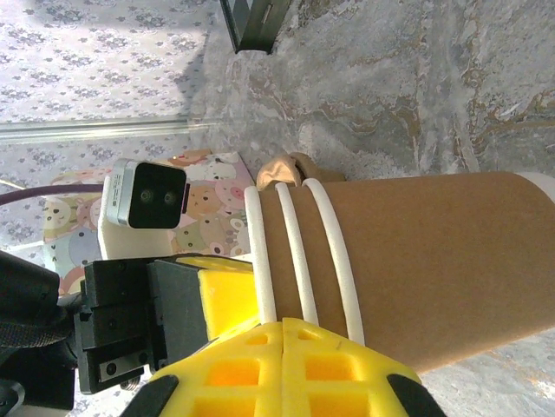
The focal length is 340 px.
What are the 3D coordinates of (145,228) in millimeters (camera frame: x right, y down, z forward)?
(-83, 13, 211)

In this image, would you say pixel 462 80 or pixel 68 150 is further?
pixel 68 150

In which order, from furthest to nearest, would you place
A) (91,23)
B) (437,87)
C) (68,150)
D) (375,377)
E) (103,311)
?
(68,150), (91,23), (437,87), (103,311), (375,377)

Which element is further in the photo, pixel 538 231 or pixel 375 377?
pixel 538 231

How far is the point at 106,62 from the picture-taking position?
666mm

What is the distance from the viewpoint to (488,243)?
11.3cm

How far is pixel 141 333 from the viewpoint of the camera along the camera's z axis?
0.626 ft

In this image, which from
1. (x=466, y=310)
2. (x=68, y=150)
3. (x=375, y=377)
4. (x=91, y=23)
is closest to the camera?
(x=375, y=377)

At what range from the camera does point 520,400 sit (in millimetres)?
186

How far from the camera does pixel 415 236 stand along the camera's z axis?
0.359 feet

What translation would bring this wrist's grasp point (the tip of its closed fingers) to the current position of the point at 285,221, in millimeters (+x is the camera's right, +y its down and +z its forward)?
(1, -31, 14)

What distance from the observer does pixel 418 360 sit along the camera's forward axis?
0.104 m

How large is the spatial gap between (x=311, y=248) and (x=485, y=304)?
6.0 centimetres

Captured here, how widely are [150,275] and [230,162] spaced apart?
1.154 ft

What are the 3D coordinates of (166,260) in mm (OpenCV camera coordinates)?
(-62, 29, 189)

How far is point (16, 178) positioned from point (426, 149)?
926 mm

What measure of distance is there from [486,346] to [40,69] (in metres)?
0.812

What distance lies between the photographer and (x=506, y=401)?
0.194 metres

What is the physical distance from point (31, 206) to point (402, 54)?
0.888 metres

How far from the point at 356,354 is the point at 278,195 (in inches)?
2.37

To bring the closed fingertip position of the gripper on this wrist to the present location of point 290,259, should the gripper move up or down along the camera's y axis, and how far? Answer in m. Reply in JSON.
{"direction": "up", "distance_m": 0.020}

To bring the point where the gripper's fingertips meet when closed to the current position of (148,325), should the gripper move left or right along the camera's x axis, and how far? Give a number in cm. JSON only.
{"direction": "left", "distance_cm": 7.6}

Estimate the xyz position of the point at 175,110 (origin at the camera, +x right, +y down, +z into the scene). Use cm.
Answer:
(-28.0, -26.6, 91.6)

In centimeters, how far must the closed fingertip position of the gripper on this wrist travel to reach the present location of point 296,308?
0.9

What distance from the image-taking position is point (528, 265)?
4.47 inches

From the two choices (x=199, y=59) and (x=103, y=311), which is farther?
(x=199, y=59)

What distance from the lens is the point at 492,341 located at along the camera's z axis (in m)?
0.113
